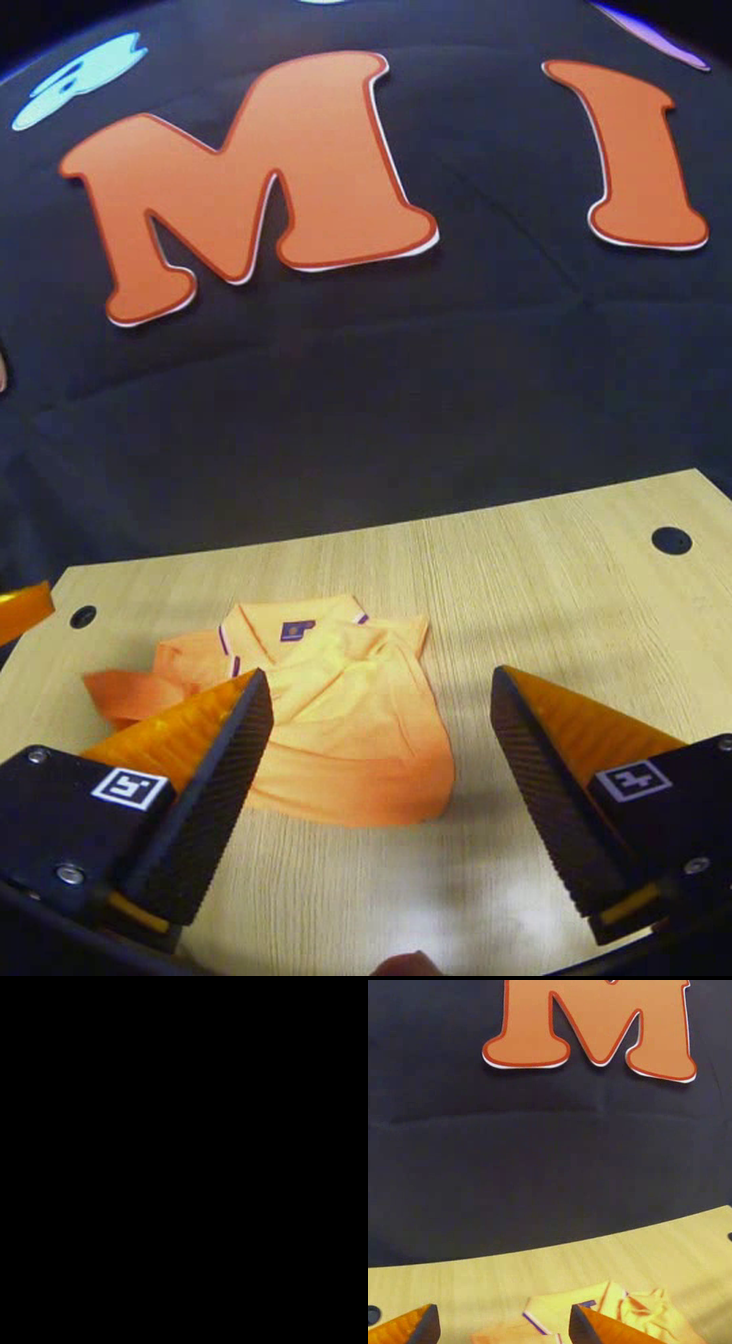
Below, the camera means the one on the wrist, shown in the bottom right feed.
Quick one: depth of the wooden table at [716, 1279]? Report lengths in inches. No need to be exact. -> Around 16 inches
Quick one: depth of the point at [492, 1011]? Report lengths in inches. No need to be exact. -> Around 11 inches
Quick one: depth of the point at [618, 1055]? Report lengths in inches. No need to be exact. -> Around 14 inches
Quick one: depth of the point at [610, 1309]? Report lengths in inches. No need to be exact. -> Around 13 inches
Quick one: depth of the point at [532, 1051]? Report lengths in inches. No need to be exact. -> Around 13 inches
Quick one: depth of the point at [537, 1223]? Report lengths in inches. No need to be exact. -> Around 19 inches
